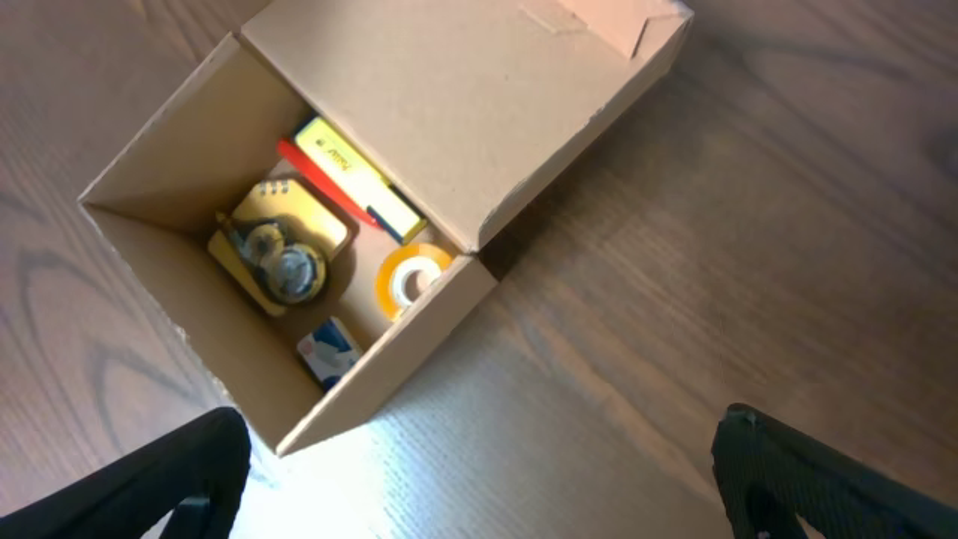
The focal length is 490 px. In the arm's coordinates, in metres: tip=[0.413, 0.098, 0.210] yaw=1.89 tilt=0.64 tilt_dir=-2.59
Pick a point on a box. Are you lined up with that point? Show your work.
Box: at (470, 89)
Where the gripper would land, going straight down: (533, 388)
Error right in the picture ~ -0.024 m
Error up in the picture ~ 0.151 m
Picture right, in the arm's axes = (cos(yaw), sin(yaw)) = (cos(1.89), sin(1.89)) = (-0.314, 0.949)
Picture up, in the arm's axes = (-sin(yaw), cos(yaw)) = (-0.949, -0.314)
Move = error right * picture right + error up * picture up = -0.024 * (-0.314, 0.949) + 0.151 * (-0.949, -0.314) = (-0.136, -0.070) m
New position = tip + move = (0.413, 0.098) + (-0.136, -0.070) = (0.277, 0.028) m
Length of the move = sqrt((-0.136)**2 + (-0.070)**2) = 0.153 m
Lined up (within 0.02 m)? 0.153 >= 0.02, so no
